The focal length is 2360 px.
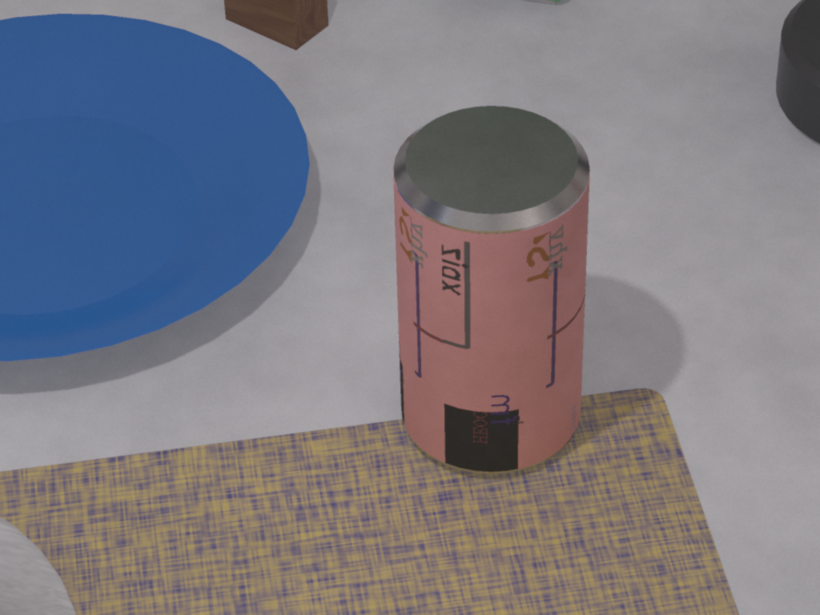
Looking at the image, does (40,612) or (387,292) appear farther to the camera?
(387,292)

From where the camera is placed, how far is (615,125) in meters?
1.003

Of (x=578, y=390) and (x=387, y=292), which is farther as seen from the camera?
(x=387, y=292)

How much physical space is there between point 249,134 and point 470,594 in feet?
0.836

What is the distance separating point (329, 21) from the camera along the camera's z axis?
106.3cm

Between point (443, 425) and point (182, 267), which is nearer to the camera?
point (443, 425)

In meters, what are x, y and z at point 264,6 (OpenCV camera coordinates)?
(-0.064, -0.133, 1.044)

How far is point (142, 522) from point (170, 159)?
0.202m

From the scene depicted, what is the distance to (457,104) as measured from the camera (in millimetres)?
1016

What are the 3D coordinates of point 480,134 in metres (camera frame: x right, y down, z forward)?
(0.024, -0.058, 0.801)

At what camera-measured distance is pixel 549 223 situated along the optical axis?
775 mm

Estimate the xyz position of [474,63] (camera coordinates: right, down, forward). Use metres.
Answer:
(0.028, -0.107, 1.037)

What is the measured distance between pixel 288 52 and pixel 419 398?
0.852 ft

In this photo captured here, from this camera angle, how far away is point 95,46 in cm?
102.3

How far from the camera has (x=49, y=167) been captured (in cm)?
98.3

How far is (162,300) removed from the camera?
90.6 centimetres

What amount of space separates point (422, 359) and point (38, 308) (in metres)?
0.177

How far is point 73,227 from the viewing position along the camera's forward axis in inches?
37.57

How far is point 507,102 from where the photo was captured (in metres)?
1.016

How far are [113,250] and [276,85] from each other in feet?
0.343

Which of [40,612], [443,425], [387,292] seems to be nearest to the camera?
[40,612]

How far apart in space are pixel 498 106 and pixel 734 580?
0.182 m

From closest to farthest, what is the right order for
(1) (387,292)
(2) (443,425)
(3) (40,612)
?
(3) (40,612)
(2) (443,425)
(1) (387,292)
